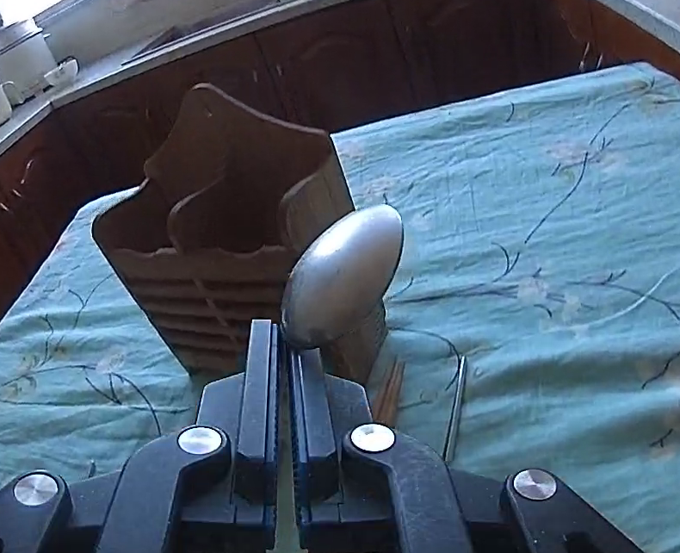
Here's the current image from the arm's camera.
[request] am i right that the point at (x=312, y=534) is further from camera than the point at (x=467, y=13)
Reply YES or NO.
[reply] NO
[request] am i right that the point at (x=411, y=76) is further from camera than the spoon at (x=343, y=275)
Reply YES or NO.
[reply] YES
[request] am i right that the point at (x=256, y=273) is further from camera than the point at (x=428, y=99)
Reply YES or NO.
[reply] NO
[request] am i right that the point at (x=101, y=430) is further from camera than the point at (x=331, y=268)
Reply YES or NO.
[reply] YES
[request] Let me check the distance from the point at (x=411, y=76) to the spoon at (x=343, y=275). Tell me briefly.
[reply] Somewhere around 123.5 centimeters.
